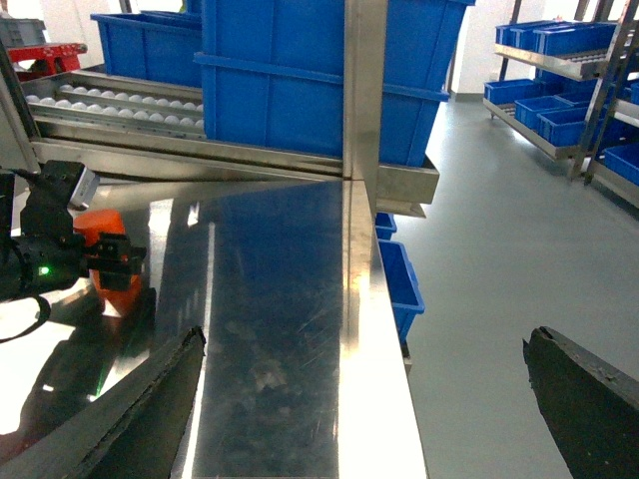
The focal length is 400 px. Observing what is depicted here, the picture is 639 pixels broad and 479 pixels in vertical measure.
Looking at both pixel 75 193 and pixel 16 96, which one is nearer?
pixel 75 193

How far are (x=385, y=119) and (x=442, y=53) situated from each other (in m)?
0.149

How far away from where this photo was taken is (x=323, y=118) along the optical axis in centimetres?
78.2

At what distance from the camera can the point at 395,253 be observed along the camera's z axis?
133.2 cm

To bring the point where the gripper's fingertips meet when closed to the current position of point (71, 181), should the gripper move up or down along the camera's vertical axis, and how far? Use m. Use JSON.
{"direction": "up", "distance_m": 0.091}

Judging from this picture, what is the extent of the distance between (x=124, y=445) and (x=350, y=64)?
670mm

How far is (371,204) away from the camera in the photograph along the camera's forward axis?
753mm

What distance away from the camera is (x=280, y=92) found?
2.494 ft

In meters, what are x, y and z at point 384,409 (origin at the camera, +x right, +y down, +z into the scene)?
(0.047, 0.130, 0.321)

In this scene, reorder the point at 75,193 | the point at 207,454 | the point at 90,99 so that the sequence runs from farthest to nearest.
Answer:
1. the point at 90,99
2. the point at 75,193
3. the point at 207,454

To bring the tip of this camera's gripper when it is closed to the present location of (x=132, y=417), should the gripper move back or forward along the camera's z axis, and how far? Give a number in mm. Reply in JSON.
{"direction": "back", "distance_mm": 28}

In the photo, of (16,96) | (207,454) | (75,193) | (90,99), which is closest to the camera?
(207,454)

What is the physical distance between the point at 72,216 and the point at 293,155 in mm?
439

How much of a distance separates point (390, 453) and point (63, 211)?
36.8 cm

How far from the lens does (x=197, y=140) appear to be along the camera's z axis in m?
0.771

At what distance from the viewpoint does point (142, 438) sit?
7.7cm

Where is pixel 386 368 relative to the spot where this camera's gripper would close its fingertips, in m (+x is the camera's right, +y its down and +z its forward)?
(0.045, 0.085, 0.257)

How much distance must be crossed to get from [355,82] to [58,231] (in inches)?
19.11

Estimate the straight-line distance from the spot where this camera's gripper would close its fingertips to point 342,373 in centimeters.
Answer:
26.7

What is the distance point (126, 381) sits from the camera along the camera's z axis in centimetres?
8.1

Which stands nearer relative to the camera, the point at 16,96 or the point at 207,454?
the point at 207,454

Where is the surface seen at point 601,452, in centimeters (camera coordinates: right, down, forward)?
(5.2, 3.9, 7.5)

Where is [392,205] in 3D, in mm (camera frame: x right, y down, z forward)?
(140, -93, 846)

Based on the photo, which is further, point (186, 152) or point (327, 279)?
point (186, 152)

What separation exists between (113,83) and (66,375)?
1.043m

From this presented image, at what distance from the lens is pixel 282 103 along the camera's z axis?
2.533 feet

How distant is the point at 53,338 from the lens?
0.388 m
